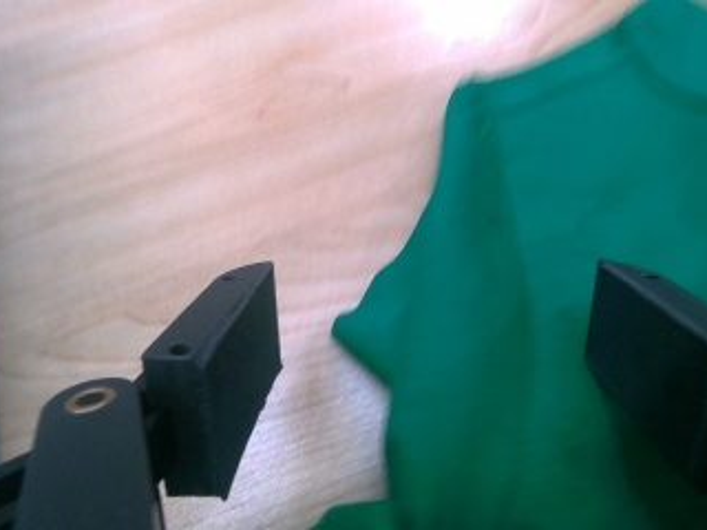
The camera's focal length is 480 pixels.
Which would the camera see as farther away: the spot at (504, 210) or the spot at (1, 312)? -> the spot at (1, 312)
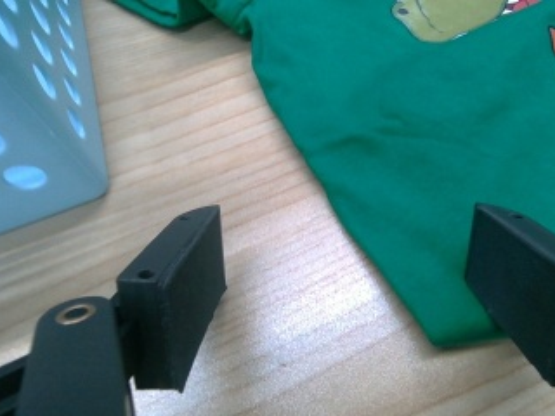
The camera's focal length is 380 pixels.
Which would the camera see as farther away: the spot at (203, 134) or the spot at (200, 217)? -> the spot at (203, 134)
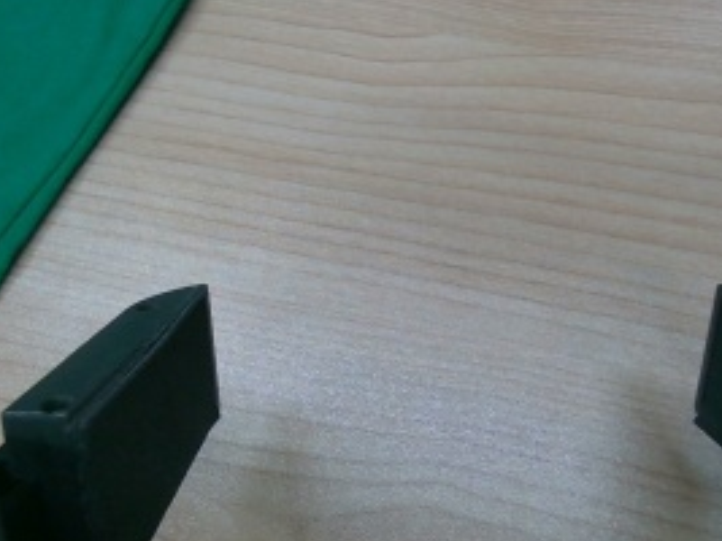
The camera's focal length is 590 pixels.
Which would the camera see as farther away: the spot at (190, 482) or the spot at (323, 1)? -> the spot at (323, 1)
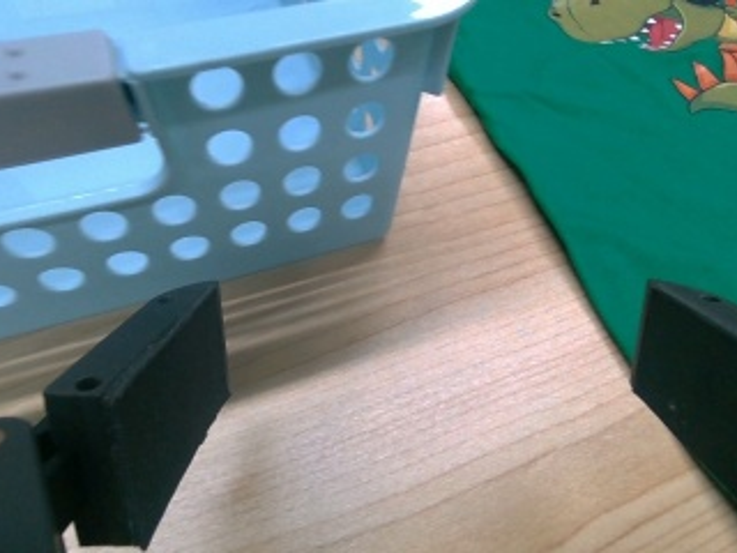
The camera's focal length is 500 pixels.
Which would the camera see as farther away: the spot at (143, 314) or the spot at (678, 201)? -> the spot at (678, 201)
